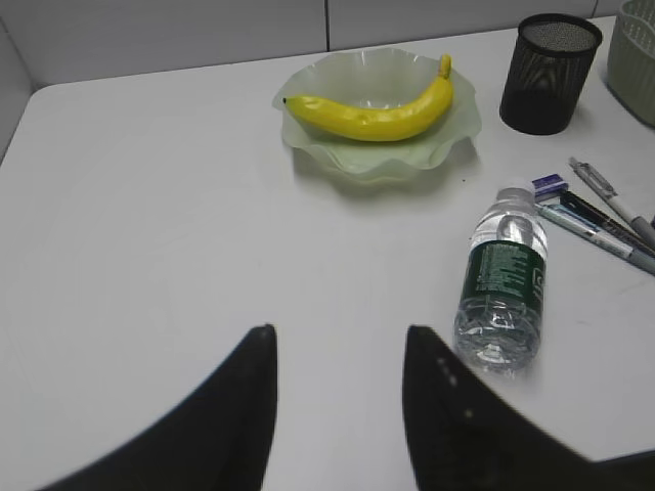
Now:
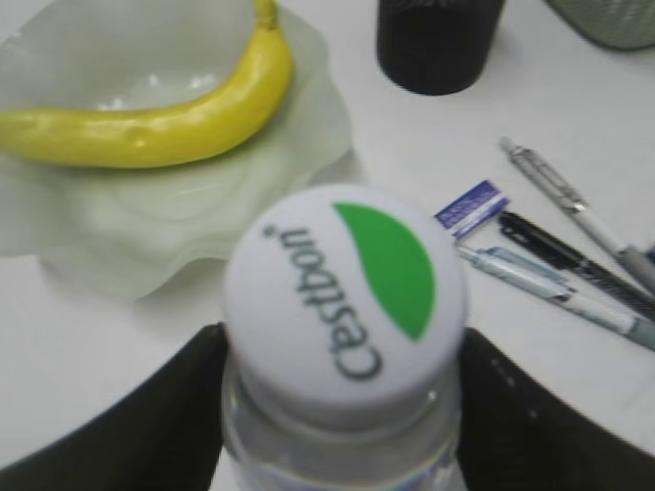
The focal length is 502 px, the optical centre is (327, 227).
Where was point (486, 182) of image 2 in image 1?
[555, 175]
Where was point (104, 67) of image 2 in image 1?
[344, 92]
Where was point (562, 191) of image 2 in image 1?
[602, 186]
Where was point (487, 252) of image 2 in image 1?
[548, 206]
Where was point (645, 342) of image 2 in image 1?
[636, 262]
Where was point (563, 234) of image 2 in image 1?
[599, 210]
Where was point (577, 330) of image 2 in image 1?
[598, 253]
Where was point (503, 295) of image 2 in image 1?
[555, 230]
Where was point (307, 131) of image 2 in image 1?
[453, 130]
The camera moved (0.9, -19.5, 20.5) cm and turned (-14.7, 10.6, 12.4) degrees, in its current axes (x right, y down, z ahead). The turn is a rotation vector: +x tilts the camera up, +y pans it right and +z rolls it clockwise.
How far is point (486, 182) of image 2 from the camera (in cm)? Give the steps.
Match in image 1: (555, 175)
Lens distortion: small
With the camera's turn undone = (555, 175) rotated by (14.7, -10.6, -12.4) degrees = (433, 7)
Disparity in y = 7 - 182 = -175 px
Pixels from centre = 7 - 227 = -220 px
Depth = (focal length * move down - pixels from centre * move ahead) / disparity = (502 * (-19.5) - (-220) * 20.5) / (-175) = (-9789 - (-4510)) / (-175) = -5279 / (-175) = 30.2 cm
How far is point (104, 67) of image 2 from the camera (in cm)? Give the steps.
Match in image 1: (344, 92)
Lens distortion: small
With the camera's turn undone = (344, 92) rotated by (14.7, -10.6, -12.4) degrees = (199, -53)
Disparity in y = -53 - 67 = -120 px
Pixels from centre = -53 - 227 = -280 px
Depth = (focal length * move down - pixels from centre * move ahead) / disparity = (502 * (-19.5) - (-280) * 20.5) / (-120) = (-9789 - (-5740)) / (-120) = -4049 / (-120) = 33.7 cm
